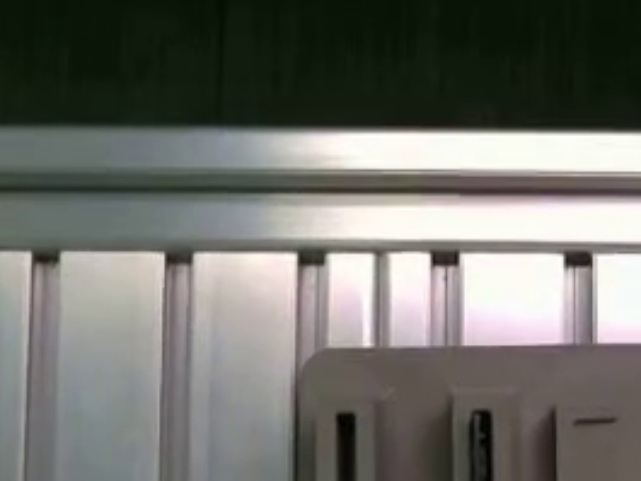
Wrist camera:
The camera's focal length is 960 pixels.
The picture puts the spot at pixel (613, 392) at a depth of 10.3 inches.
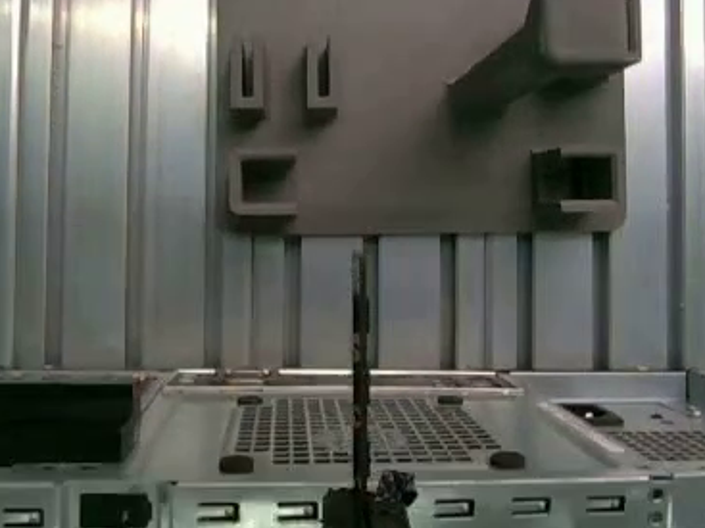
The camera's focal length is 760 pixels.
The picture puts the tray seen at (413, 102) at a depth of 15.0 inches.
